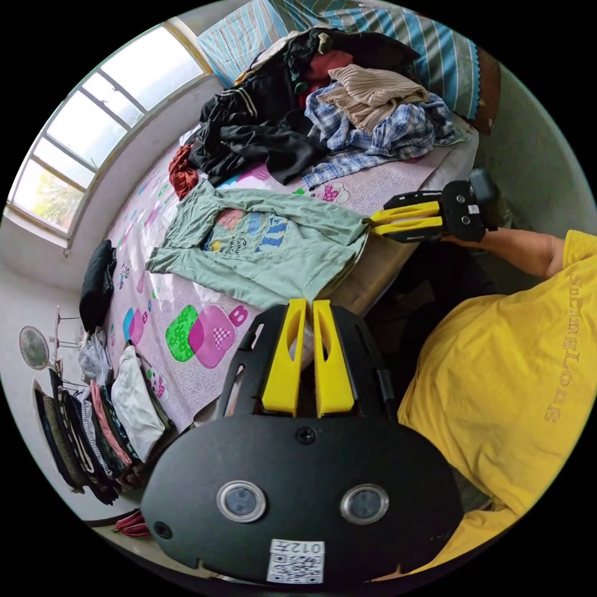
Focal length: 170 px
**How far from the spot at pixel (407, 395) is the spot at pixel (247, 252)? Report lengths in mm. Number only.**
522

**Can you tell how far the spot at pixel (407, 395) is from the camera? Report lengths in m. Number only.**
0.346

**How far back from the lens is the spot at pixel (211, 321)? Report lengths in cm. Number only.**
37.7

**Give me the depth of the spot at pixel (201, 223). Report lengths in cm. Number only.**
46.1

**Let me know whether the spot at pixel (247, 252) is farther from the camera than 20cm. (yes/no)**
Yes.

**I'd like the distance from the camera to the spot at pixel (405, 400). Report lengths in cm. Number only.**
34.7

